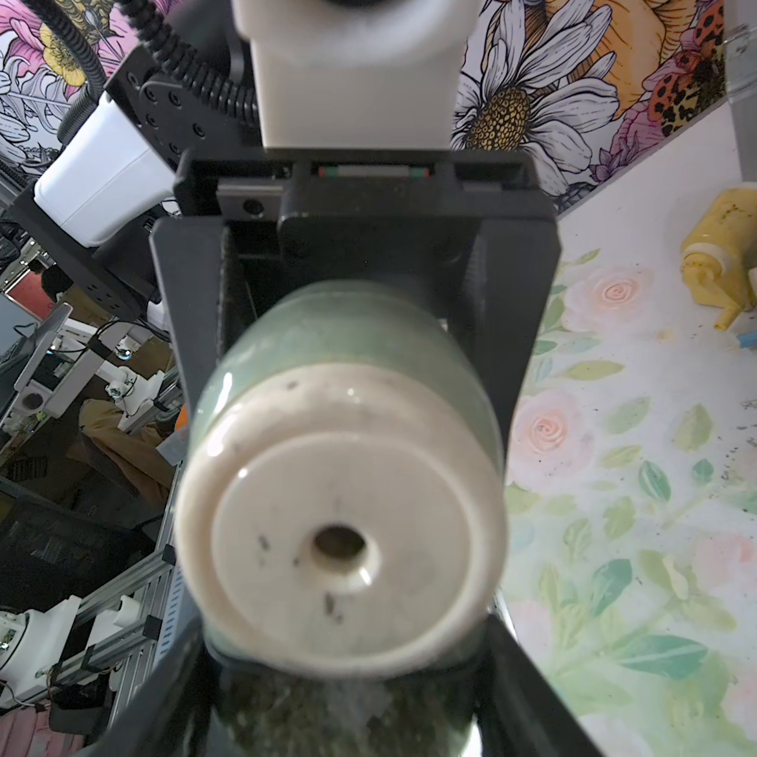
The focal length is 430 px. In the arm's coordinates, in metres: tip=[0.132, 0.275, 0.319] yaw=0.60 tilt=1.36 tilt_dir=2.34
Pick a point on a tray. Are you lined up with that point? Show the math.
Tray: pixel (338, 716)
Going straight down, the gripper lands at: (344, 634)
Error right in the picture ≈ 0.007 m
Error up in the picture ≈ -0.017 m
Picture right, in the arm's axes = (cos(yaw), sin(yaw)) = (cos(0.60), sin(0.60)) = (0.825, 0.565)
Picture up, in the arm's axes = (-sin(yaw), cos(yaw)) = (-0.565, 0.825)
Move = error right × picture right + error up × picture up = 0.007 × (0.825, 0.565) + (-0.017) × (-0.565, 0.825) = (0.015, -0.010) m
New position = tip + move = (0.132, 0.275) + (0.015, -0.010) = (0.147, 0.265) m
Distance to move = √(0.015² + (-0.010)²) = 0.018 m
Lined up (within 0.02 m)? 0.018 < 0.02, so yes
